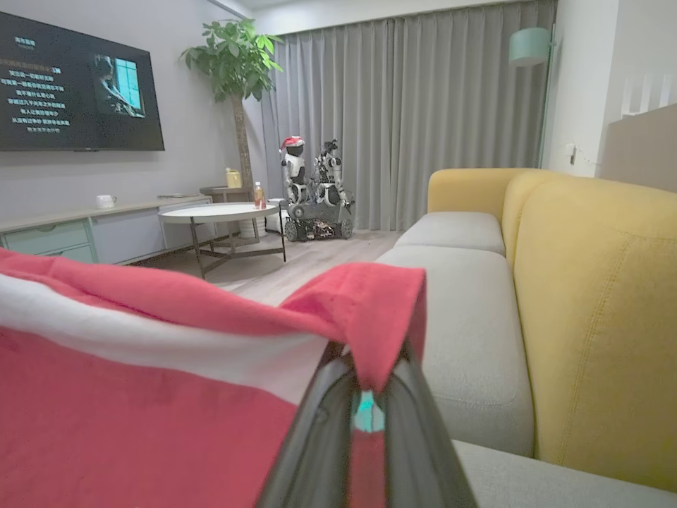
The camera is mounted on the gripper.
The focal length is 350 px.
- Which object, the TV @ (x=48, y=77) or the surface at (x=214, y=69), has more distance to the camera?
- The surface at (x=214, y=69).
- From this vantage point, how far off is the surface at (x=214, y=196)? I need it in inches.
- 124.0 in.
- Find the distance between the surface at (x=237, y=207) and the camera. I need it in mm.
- 2581 mm.
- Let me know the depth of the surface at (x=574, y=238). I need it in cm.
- 57.0 cm.
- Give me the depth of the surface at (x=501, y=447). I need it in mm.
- 555 mm.
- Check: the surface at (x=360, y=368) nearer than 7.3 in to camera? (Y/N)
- Y.
